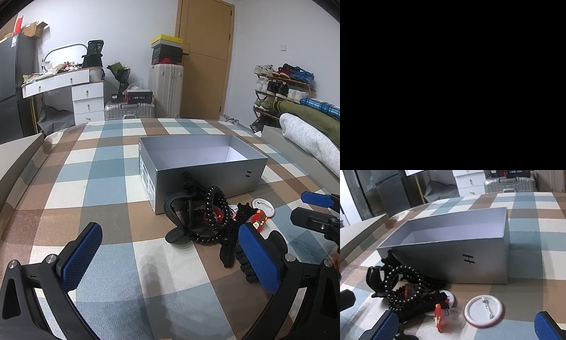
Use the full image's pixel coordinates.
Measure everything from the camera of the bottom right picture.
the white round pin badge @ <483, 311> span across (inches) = 1.6
